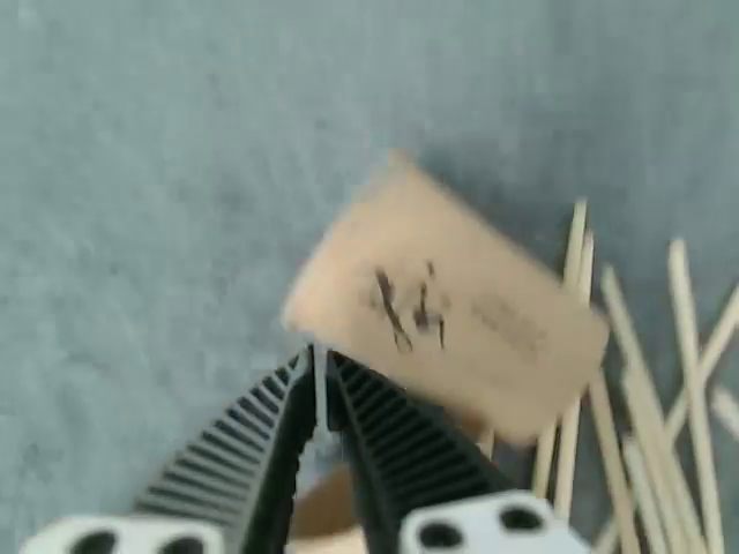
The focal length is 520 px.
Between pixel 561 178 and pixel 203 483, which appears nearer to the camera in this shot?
pixel 203 483

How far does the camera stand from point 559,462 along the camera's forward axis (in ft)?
0.643

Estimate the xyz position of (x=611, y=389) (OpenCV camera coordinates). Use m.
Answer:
(0.093, 0.042, 0.199)

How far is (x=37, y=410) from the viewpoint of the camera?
0.701 feet

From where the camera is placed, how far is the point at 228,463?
8.8 centimetres

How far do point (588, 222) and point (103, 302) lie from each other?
193 mm

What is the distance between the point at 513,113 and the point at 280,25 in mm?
98

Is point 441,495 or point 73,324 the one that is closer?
point 441,495

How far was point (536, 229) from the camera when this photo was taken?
19.7cm

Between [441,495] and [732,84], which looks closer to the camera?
[441,495]

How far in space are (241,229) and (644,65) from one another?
163 millimetres

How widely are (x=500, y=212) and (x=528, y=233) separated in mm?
13

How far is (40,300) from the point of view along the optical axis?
21.4 centimetres

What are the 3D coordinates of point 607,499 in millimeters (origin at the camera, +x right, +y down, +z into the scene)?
(90, 82, 196)

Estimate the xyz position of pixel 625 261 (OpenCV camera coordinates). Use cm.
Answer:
(9.5, -0.7, 19.3)

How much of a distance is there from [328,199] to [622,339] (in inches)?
4.89

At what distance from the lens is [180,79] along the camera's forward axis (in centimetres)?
21.2

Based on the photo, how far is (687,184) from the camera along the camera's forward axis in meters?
0.191

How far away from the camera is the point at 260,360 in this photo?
20.7cm

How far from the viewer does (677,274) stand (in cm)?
19.6

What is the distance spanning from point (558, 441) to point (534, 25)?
0.158 meters
